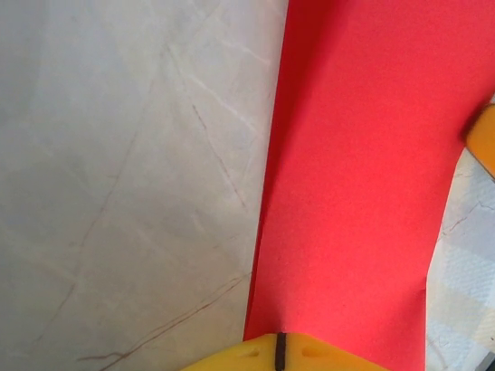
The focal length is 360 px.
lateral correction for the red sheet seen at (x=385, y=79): Right: 0.024 m.
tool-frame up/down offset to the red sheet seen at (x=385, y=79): Up: 0.065 m.
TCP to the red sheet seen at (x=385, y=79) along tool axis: 0.019 m.
